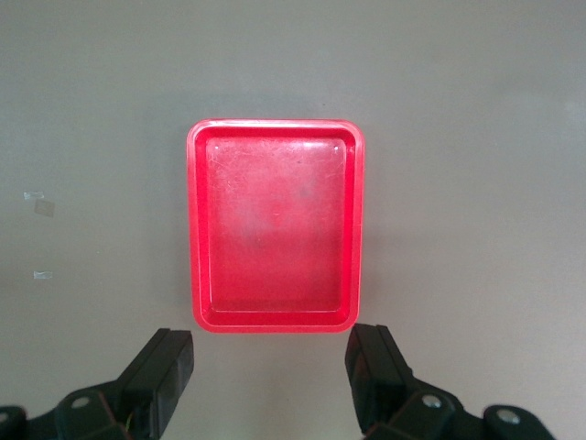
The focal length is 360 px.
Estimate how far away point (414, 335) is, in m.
0.608
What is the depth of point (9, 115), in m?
0.542
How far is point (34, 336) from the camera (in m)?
0.597
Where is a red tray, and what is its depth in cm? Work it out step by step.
Position in the image: (276, 185)
Edge pixels: (275, 120), (275, 331)
Span in the image = 331 − 120 = 211 px
Actual span ≈ 33.0 cm
Distance from the camera = focal length × actual span / span in the image = 360 × 33.0 / 211 = 56.3 cm
